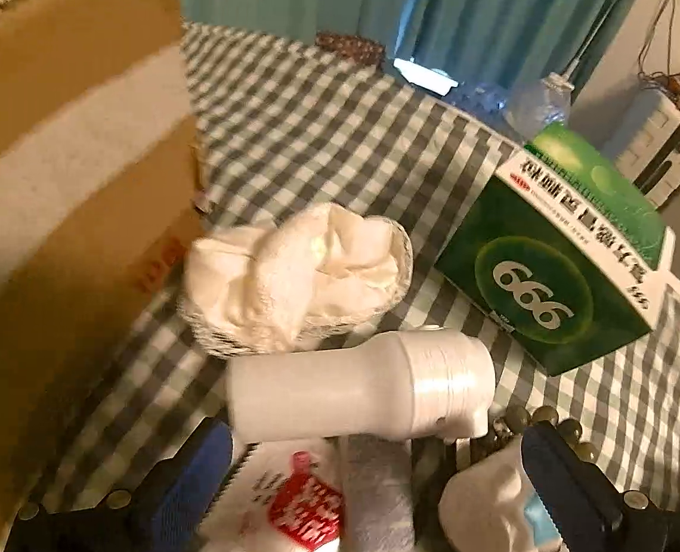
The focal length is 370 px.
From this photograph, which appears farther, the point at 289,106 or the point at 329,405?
the point at 289,106

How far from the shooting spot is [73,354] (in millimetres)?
112

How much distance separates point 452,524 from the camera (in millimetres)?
110

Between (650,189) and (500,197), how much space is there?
1430 mm

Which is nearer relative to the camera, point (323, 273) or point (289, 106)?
point (323, 273)

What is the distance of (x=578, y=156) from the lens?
13.7cm

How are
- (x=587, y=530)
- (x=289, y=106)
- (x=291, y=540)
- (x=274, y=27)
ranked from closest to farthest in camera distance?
(x=587, y=530) → (x=291, y=540) → (x=289, y=106) → (x=274, y=27)

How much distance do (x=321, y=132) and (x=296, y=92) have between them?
0.04 metres

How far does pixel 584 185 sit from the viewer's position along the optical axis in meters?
0.13

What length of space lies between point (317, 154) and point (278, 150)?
0.03m

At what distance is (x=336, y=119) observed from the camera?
0.23 metres

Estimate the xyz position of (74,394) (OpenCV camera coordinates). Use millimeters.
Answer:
(-119, 47, 123)

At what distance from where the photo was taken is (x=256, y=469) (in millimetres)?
128

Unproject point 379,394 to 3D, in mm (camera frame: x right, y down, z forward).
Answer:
(12, 37, 110)

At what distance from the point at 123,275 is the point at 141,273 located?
1.2 centimetres

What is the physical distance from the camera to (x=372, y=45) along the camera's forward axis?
132.4 centimetres

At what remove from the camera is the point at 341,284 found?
151 mm

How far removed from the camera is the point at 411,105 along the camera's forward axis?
0.761 feet

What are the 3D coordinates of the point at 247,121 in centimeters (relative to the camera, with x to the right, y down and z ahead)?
(-6.4, -10.5, 22.8)

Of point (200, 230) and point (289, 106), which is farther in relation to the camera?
point (289, 106)

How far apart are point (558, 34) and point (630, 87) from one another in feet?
1.31

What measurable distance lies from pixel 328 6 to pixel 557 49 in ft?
3.32

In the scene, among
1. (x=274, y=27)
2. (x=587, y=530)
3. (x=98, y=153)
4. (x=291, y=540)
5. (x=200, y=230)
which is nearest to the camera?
(x=587, y=530)
